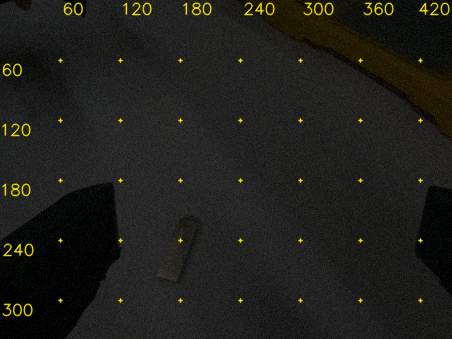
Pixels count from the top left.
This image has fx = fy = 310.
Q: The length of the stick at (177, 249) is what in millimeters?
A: 39 mm
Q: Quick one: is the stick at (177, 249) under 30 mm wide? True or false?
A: true
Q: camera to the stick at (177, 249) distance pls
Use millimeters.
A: 175 mm
